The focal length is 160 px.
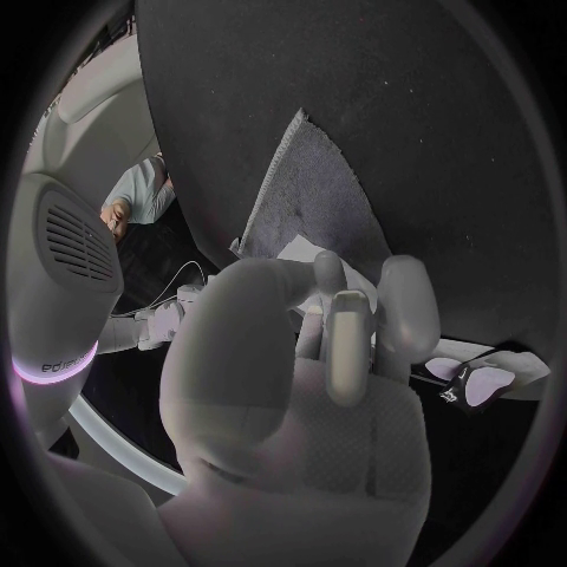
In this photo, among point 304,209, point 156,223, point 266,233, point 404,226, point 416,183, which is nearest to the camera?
point 416,183

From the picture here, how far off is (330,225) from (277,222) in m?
0.06

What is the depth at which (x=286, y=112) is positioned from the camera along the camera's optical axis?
3.01 inches

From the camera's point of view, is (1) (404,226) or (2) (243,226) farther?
(2) (243,226)

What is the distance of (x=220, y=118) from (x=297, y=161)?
74mm

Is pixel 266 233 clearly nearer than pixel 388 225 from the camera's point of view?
No

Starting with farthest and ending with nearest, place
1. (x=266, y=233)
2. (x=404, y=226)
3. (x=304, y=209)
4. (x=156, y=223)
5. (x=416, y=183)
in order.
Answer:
1. (x=156, y=223)
2. (x=266, y=233)
3. (x=304, y=209)
4. (x=404, y=226)
5. (x=416, y=183)

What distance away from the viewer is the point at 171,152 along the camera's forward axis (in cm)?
16.6

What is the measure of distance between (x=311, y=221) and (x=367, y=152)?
72 millimetres

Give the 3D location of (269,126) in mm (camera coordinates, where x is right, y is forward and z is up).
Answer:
(-11, 89, 87)

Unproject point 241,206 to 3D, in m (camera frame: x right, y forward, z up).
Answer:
(-0.055, 0.187, 0.080)

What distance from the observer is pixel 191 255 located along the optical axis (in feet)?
3.90

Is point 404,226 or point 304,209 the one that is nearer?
point 404,226

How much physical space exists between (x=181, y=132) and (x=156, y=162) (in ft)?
2.94

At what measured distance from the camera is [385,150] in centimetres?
6.3

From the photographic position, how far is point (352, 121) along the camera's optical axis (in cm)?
6.2

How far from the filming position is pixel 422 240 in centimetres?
8.5

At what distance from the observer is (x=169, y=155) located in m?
0.17

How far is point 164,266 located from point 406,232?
4.723 ft

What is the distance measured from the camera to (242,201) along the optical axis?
17.8cm

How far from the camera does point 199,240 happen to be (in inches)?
18.87

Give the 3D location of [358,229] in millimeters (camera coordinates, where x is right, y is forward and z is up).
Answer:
(57, 114, 35)

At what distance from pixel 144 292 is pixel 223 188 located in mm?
1345
